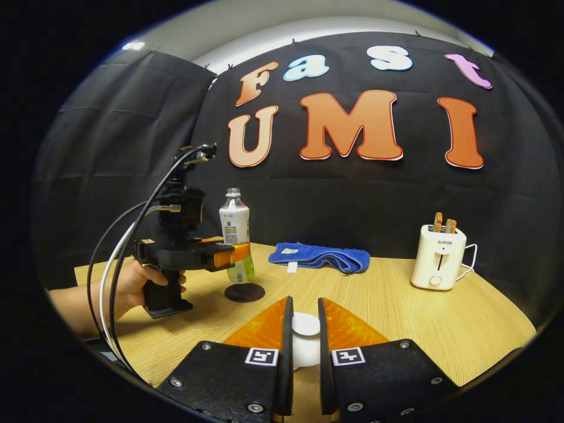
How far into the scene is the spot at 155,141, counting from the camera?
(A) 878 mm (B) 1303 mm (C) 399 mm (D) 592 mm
A
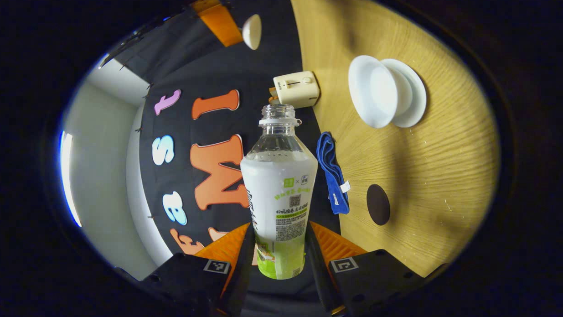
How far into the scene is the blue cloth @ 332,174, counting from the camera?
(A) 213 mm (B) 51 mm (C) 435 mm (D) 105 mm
C
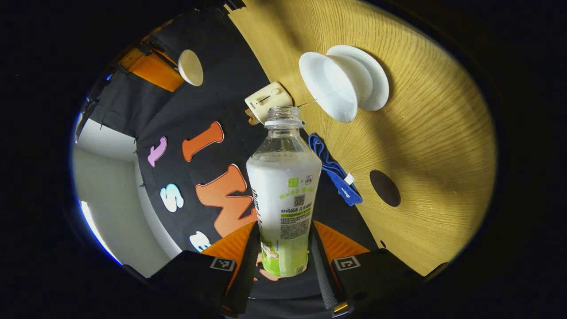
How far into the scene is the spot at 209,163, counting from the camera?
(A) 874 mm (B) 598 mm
B
